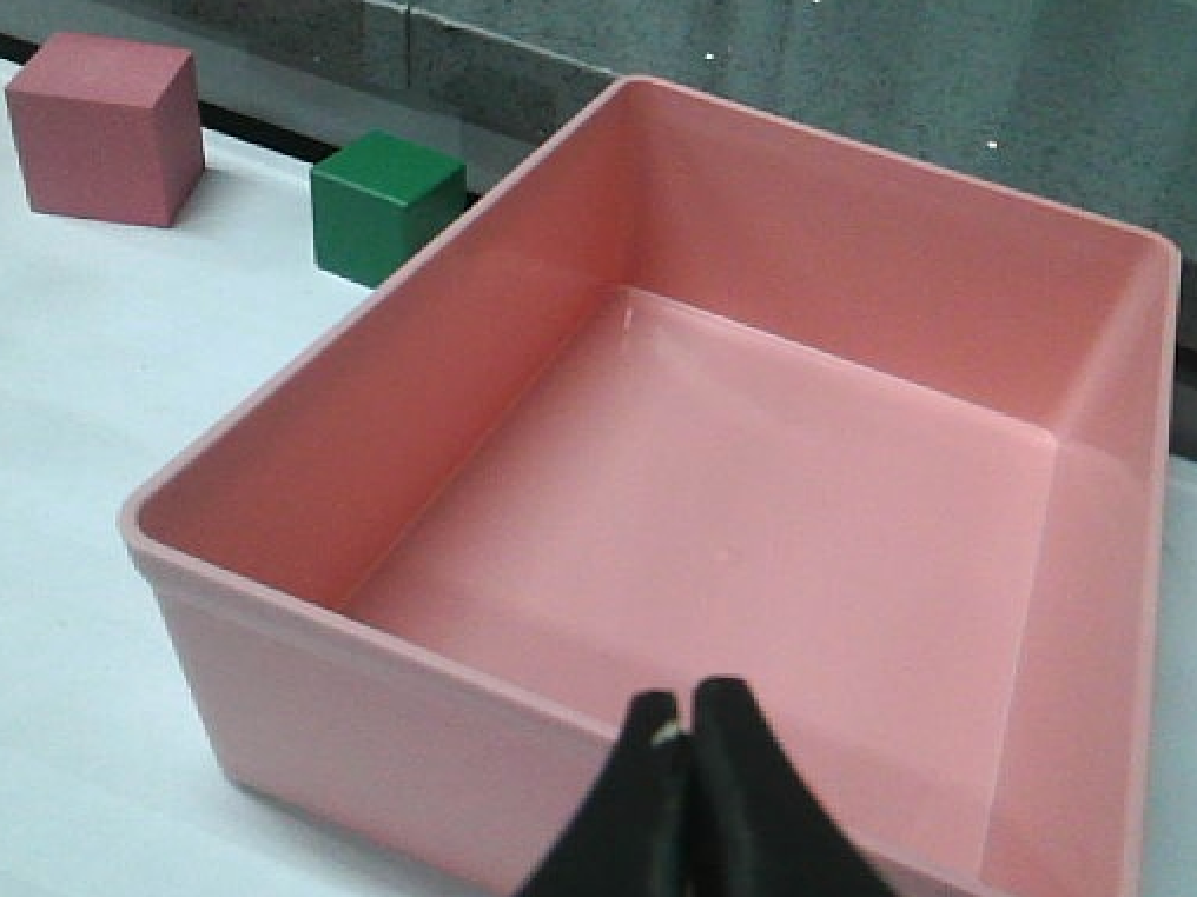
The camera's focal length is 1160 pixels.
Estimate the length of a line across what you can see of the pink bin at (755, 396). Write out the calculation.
Physical span ≈ 24.5 cm
Opposite edges: (228, 418), (1153, 597)
Apparent span = √((1153 - 228)² + (597 - 418)²) = 942 px
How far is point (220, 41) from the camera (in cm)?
56.7
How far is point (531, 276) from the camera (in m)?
0.443
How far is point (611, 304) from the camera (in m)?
0.532
